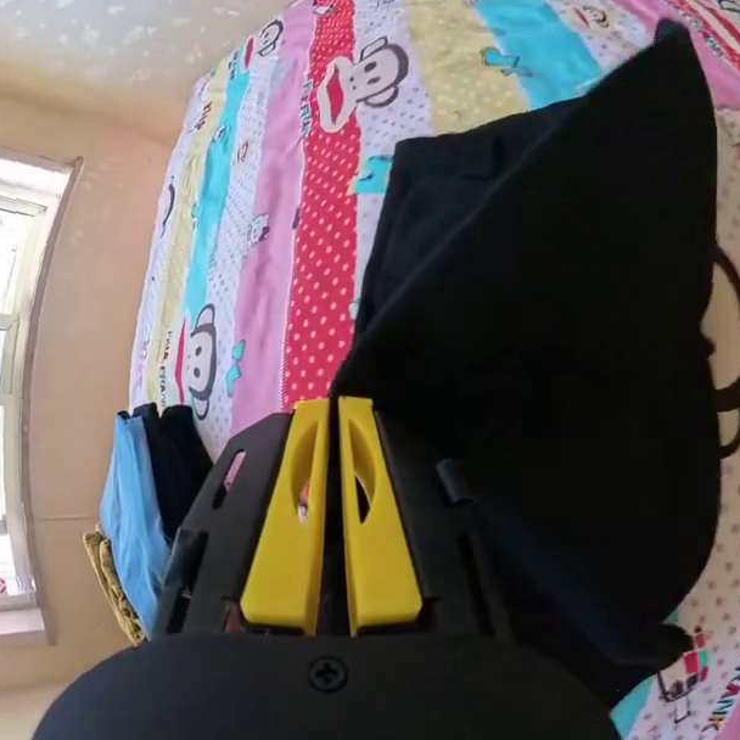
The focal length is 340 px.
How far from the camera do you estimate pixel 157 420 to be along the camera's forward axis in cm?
49.4

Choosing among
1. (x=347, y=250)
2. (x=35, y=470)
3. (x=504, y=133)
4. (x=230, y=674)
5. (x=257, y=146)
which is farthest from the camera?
(x=35, y=470)

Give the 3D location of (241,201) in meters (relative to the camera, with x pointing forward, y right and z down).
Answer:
(0.565, -0.228, -0.320)

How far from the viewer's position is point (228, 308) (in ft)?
1.755

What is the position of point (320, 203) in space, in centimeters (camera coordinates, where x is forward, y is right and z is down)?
(43.7, -6.2, -22.9)

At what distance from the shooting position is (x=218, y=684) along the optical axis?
0.034 meters

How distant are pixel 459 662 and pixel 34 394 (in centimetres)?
143.6

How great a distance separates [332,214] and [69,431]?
4.028 feet

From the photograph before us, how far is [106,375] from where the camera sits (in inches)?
40.75

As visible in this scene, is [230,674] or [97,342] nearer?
[230,674]

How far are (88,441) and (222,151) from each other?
109.5 cm

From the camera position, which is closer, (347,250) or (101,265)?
(347,250)

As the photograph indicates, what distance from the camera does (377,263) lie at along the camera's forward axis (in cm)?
35.5

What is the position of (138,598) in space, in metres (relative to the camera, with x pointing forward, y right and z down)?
(0.364, -0.354, 0.347)

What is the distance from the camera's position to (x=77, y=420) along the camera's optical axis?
0.940m

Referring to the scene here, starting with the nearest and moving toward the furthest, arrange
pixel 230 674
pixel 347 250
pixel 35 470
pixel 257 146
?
pixel 230 674 → pixel 347 250 → pixel 257 146 → pixel 35 470

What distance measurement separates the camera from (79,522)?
0.889 meters

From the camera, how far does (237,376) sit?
0.494 metres

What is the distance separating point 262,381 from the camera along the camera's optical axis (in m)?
0.459

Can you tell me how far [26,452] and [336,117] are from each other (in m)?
1.384

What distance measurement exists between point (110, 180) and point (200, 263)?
3.257 feet

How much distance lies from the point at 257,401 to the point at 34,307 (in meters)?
1.137

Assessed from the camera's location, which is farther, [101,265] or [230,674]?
[101,265]
